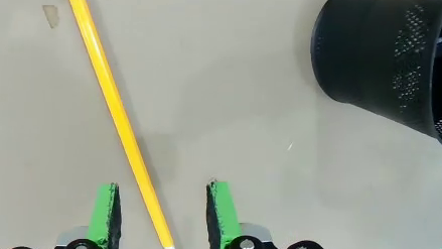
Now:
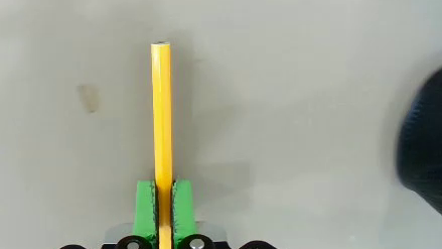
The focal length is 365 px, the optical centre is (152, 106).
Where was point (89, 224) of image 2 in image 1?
[50, 131]
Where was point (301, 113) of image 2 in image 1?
[217, 26]
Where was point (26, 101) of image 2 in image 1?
[0, 21]
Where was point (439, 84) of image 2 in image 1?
[334, 2]
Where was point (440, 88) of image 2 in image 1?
[335, 4]
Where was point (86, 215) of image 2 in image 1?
[47, 122]
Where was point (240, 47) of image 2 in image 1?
out of view
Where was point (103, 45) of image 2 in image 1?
out of view
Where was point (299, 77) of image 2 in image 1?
out of view
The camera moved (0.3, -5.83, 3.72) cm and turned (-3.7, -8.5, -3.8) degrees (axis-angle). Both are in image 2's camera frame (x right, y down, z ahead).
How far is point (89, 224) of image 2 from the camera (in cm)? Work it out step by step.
Same point in image 1: (50, 131)
Lens distortion: too large to triangulate
Depth ~ 16.8 cm
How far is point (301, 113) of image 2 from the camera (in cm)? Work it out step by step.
Same point in image 1: (217, 26)
Lens distortion: too large to triangulate
Depth ~ 15.6 cm
